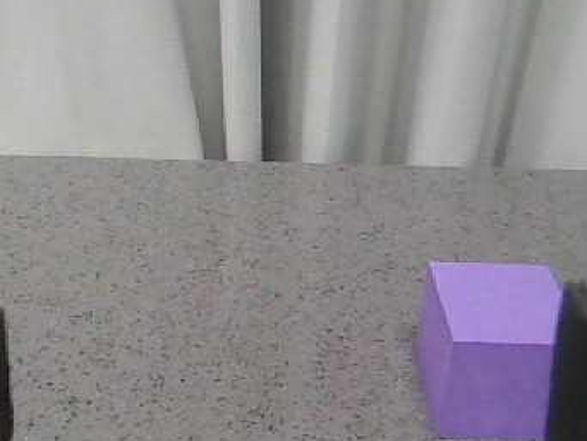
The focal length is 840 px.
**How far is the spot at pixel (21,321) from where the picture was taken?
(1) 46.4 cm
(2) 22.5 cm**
(1) 46.4 cm

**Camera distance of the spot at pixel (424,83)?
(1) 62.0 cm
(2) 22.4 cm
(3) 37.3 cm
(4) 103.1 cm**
(1) 62.0 cm

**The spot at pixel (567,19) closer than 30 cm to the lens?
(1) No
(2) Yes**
(1) No

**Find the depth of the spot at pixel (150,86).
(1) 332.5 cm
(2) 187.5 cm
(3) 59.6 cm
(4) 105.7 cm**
(3) 59.6 cm

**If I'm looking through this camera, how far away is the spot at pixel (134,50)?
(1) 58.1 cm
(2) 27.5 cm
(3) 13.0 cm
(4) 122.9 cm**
(1) 58.1 cm

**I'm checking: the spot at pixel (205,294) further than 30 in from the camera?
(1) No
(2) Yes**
(1) No

